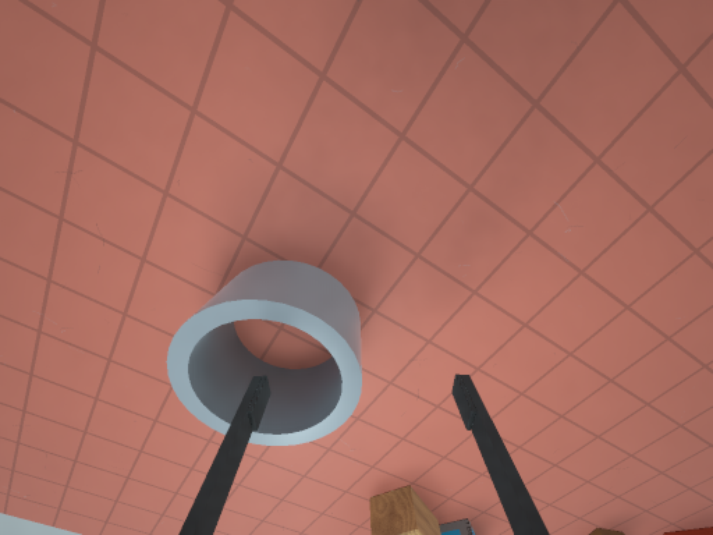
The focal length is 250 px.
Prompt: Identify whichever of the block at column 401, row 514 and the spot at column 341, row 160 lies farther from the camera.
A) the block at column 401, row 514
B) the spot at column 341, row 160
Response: A

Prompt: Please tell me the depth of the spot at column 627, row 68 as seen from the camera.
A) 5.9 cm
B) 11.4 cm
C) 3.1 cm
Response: B

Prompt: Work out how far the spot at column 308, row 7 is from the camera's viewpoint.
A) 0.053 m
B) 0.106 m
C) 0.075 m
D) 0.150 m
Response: B

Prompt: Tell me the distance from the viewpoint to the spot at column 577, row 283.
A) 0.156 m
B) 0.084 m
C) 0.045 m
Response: A

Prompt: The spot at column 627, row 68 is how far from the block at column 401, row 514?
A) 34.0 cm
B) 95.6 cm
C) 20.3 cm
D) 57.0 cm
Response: A

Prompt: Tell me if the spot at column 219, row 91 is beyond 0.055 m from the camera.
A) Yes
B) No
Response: A

